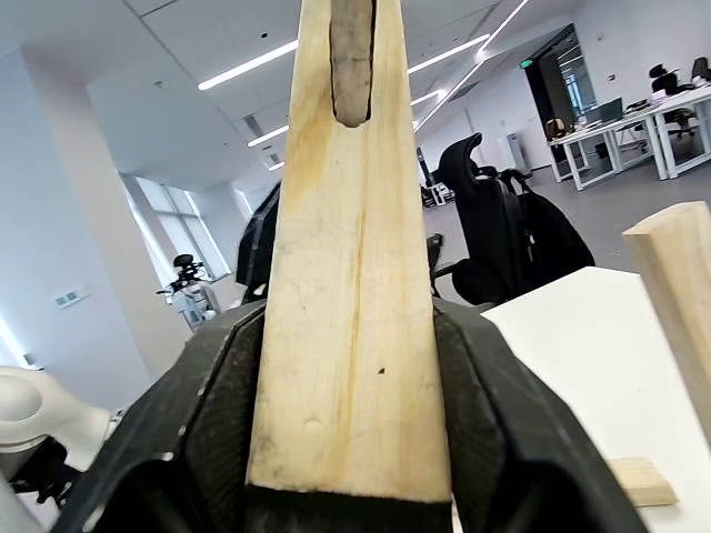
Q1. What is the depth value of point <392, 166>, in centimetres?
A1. I'd say 9 centimetres.

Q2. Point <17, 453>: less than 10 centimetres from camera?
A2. no

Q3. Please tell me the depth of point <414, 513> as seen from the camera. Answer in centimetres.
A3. Roughly 6 centimetres.

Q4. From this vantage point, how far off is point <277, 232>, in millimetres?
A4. Point <277, 232> sits about 90 millimetres away.

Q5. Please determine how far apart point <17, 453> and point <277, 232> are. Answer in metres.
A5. It's about 0.31 metres.

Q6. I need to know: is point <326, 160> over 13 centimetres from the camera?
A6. no

